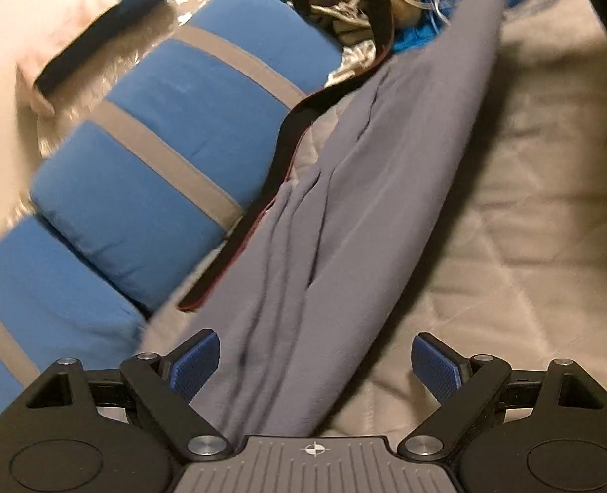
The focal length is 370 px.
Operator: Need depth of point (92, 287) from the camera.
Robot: 49.2cm.
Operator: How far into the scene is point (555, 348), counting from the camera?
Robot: 12.0cm.
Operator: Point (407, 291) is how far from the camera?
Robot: 19.4cm.
